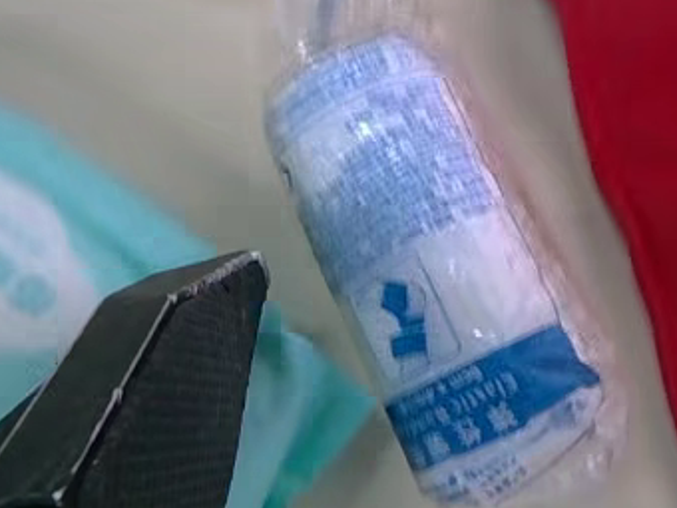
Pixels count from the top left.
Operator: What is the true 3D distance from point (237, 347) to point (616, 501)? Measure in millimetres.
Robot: 58 millimetres
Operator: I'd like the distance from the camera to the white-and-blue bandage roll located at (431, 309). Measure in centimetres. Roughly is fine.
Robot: 10 centimetres
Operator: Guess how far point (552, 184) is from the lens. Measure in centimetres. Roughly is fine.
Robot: 12 centimetres
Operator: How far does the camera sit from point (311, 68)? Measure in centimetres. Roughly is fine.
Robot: 11 centimetres
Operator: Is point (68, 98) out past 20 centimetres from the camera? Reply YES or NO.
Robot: NO
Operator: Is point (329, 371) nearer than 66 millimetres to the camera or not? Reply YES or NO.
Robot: NO
